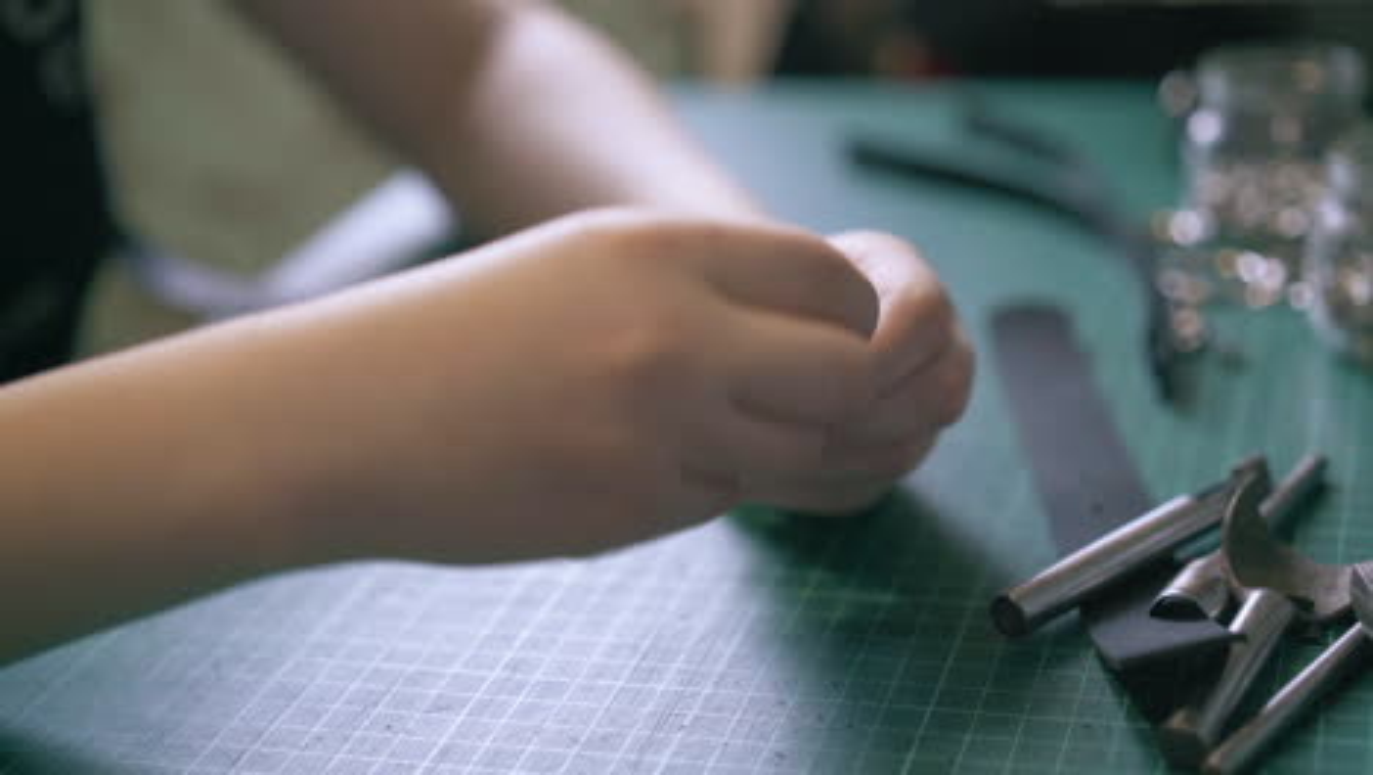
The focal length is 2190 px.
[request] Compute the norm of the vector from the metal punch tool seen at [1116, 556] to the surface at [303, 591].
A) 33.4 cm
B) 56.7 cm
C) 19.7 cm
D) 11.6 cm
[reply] C)
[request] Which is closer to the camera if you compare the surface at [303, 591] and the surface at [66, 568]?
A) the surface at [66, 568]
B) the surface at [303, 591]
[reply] A)
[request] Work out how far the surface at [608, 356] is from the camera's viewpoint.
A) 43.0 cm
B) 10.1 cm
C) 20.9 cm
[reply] A)
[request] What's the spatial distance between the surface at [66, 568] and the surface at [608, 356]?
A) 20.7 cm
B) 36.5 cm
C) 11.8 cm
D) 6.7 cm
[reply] C)
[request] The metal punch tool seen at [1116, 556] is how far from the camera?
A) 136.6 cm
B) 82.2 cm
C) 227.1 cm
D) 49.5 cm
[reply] D)
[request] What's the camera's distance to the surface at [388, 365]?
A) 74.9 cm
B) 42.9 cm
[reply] B)
